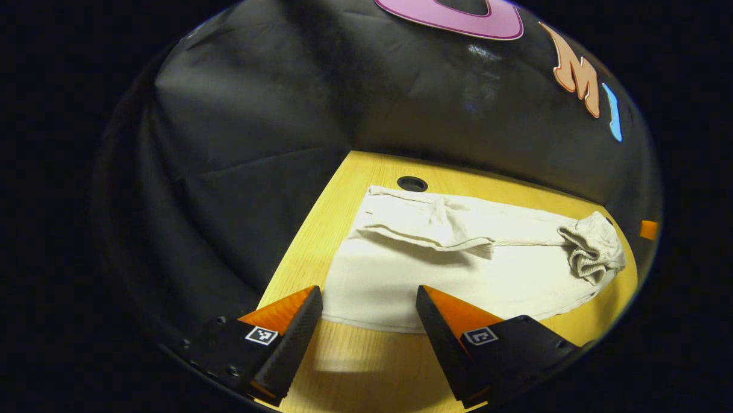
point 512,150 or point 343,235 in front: Point 343,235
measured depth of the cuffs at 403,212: 25 centimeters
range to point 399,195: 28 centimeters
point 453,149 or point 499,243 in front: Point 499,243
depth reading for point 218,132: 26 centimeters
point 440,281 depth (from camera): 16 centimeters
